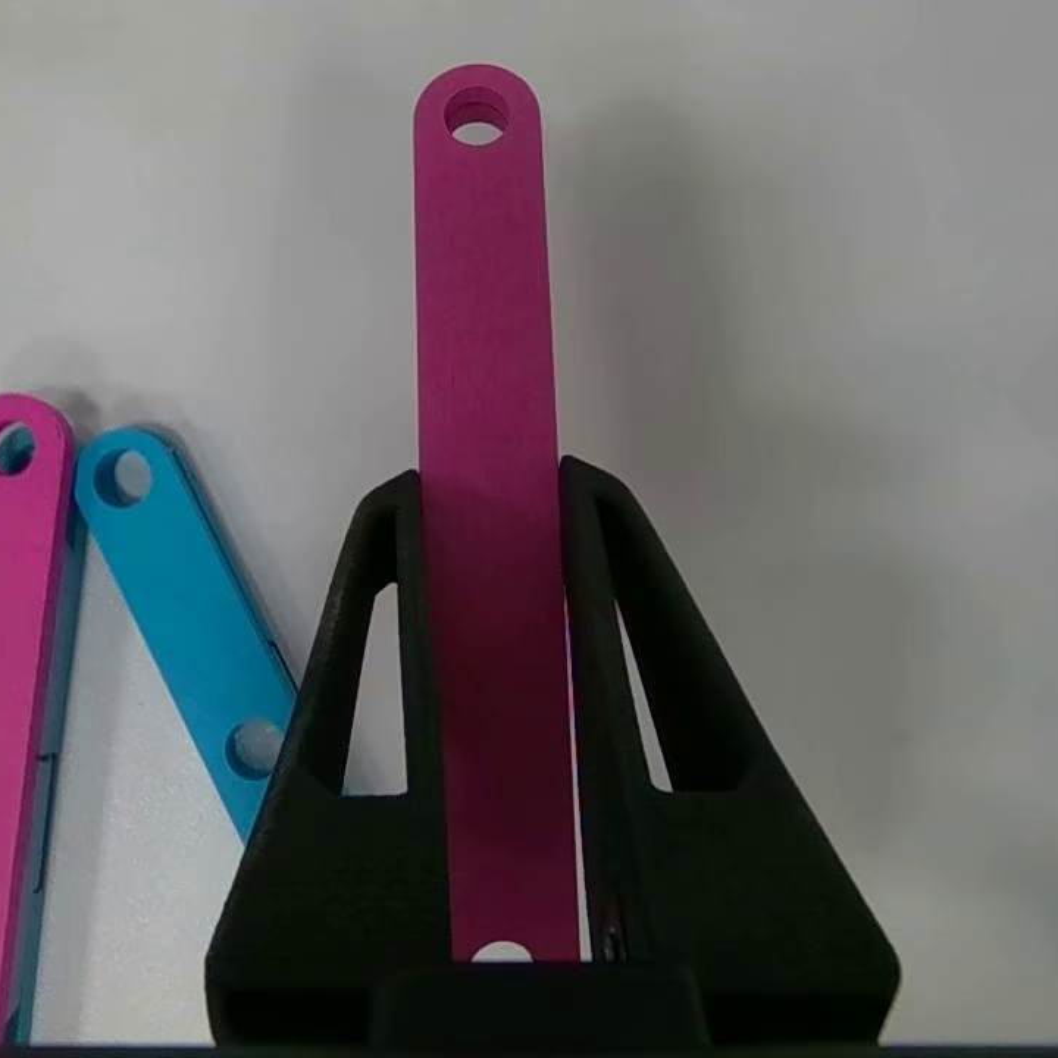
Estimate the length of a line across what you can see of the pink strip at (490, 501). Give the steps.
Physical size ≈ 11.6 cm
Edges: (470, 66), (512, 941)
Size in the image = √((512 − 470)² + (941 − 66)²) = 876 px
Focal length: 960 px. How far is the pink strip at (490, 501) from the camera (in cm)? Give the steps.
Depth = focal length × physical size ÷ size in the image = 960 × 11.6 ÷ 876 = 12.7 cm
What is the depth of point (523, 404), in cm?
12.6
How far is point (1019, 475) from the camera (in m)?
0.155
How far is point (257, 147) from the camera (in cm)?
17.2
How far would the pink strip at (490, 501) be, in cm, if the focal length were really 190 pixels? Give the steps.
Depth = focal length × physical size ÷ size in the image = 190 × 11.6 ÷ 876 = 2.5 cm
